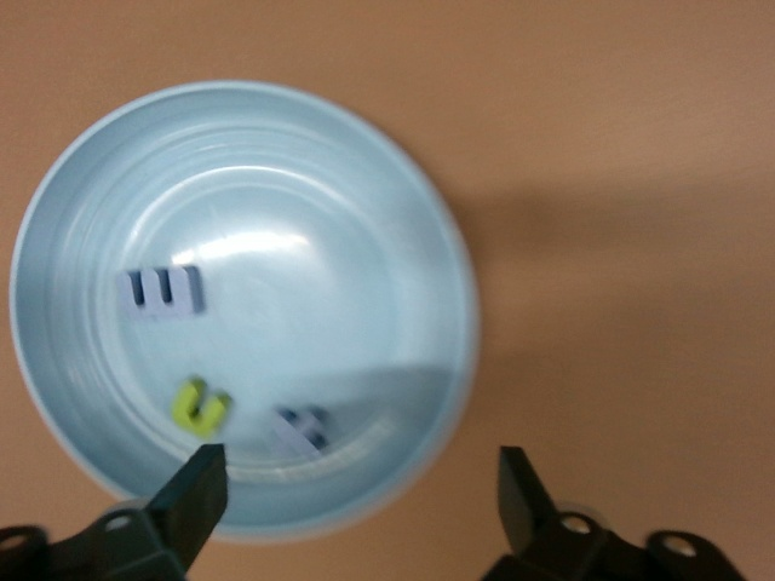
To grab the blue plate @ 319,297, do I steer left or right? left
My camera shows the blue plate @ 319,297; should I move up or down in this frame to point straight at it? up
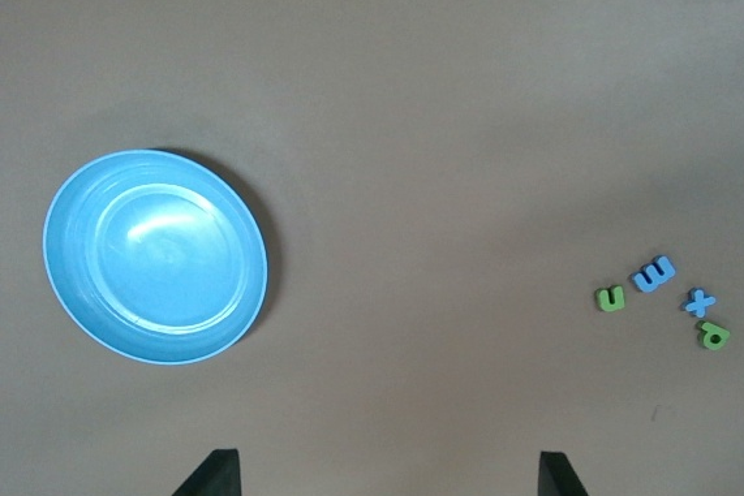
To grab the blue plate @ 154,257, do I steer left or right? left
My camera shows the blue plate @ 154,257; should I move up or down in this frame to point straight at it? up
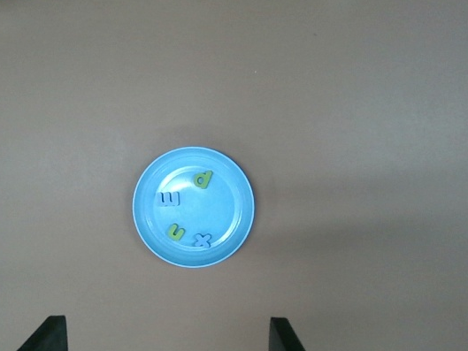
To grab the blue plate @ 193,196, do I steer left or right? right
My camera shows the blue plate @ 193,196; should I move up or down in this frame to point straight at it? up
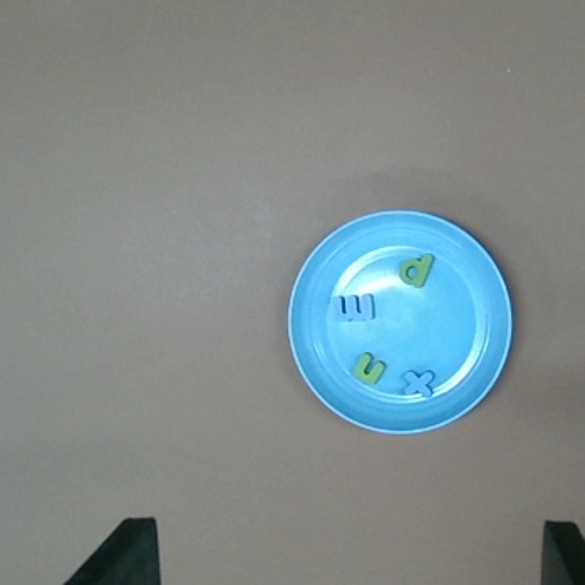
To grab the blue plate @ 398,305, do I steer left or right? right
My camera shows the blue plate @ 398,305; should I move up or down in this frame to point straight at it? up
